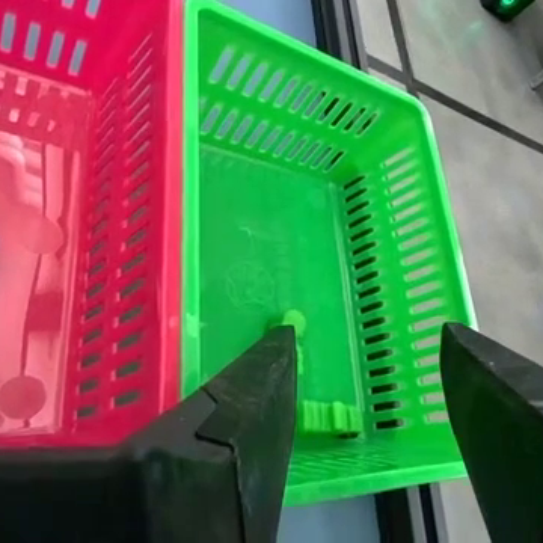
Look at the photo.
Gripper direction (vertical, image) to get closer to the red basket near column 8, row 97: up.
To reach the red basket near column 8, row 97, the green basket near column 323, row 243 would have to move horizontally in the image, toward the left.
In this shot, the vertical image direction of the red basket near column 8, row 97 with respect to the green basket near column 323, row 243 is up.
